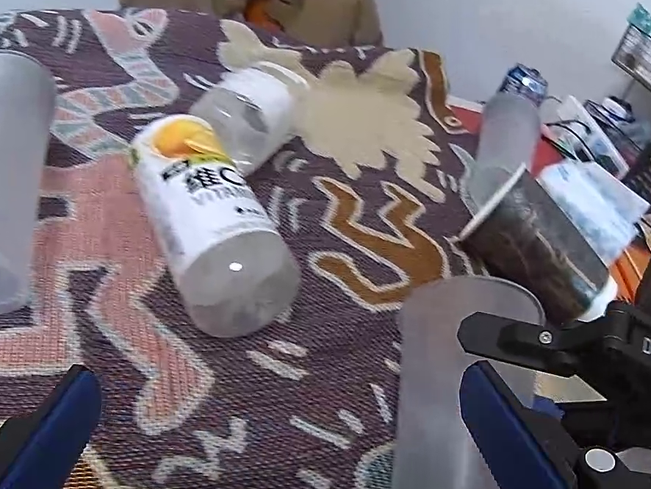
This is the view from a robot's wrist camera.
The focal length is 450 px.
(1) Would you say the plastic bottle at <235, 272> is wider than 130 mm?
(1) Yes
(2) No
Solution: 2
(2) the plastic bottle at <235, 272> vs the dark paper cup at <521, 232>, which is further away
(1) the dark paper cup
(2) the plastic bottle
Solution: 1
